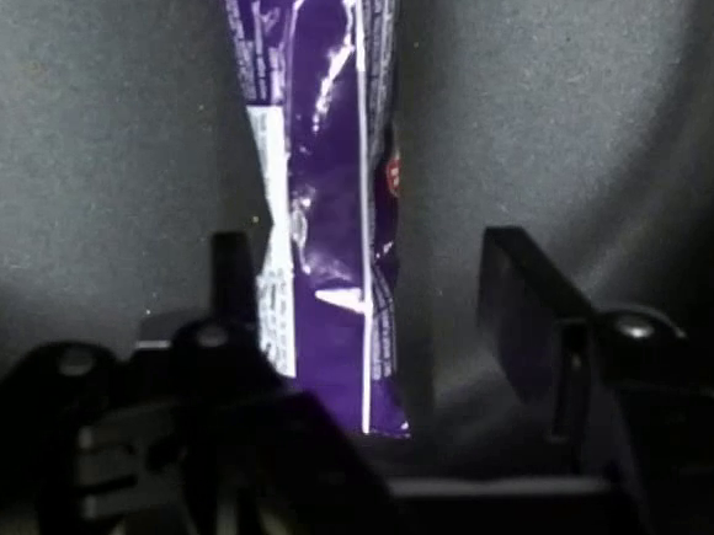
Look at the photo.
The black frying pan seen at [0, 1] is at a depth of 8.1 in.
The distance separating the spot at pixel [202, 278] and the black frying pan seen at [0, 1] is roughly 3.5 in.
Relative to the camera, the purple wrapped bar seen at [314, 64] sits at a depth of 7.6 in.
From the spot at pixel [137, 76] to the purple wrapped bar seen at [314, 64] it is 2.0 in.
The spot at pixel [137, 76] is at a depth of 8.4 in.
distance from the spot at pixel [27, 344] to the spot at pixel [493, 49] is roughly 5.7 in
